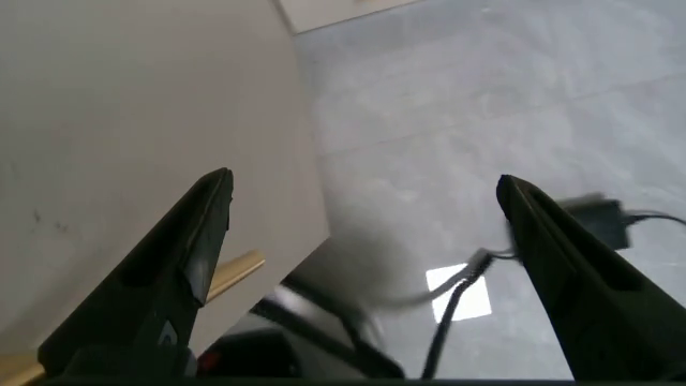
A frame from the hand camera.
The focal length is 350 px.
- camera-to-pixel (361,23) distance (millimeters): 772
- pixel (591,61) to pixel (361,23) straight line (millimeters): 495
- Euclidean pixel (361,298)–pixel (338,197) (millimeters): 243
